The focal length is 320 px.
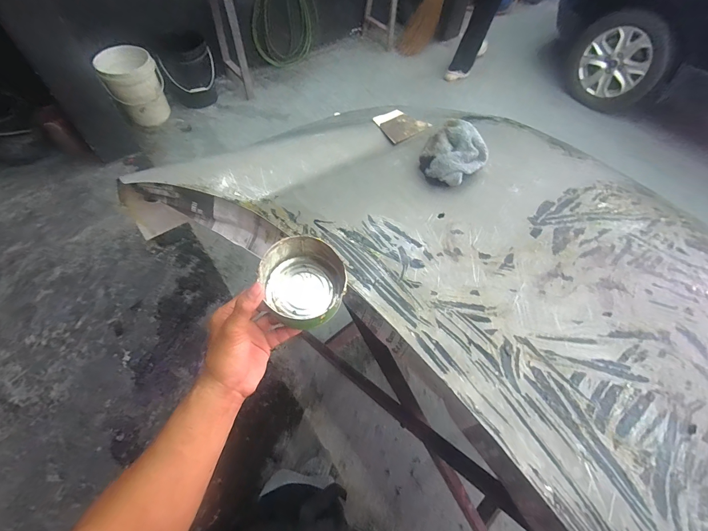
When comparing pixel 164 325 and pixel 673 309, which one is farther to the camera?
pixel 164 325

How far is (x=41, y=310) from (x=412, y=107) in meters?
2.501

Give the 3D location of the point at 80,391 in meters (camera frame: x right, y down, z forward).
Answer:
(-1.089, 0.502, 1.295)

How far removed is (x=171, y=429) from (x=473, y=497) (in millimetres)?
1052

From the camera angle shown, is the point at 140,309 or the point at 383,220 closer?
the point at 383,220

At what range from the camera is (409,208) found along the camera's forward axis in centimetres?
65.8

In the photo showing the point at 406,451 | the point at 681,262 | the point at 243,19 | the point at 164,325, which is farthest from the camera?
the point at 243,19

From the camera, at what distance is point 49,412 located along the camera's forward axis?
125.3 cm

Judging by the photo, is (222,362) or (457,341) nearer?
(222,362)

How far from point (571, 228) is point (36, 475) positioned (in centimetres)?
174.8

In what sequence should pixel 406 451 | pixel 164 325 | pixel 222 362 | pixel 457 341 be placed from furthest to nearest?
pixel 164 325
pixel 406 451
pixel 457 341
pixel 222 362

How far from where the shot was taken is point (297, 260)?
43.6 cm

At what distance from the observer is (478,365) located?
19.46 inches

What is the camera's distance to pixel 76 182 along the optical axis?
5.620 feet

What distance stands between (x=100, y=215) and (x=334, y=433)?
152.7 centimetres

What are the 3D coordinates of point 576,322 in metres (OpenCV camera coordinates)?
(0.367, 0.094, 0.536)

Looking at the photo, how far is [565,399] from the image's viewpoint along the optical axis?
18.63 inches

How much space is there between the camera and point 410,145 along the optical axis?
2.518 ft

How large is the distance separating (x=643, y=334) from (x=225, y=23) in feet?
8.361

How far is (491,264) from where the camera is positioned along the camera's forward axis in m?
0.587

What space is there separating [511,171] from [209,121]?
1.992 metres

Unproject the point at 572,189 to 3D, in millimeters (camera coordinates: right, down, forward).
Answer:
(467, -162, 694)

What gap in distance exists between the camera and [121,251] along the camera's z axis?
1.582 meters
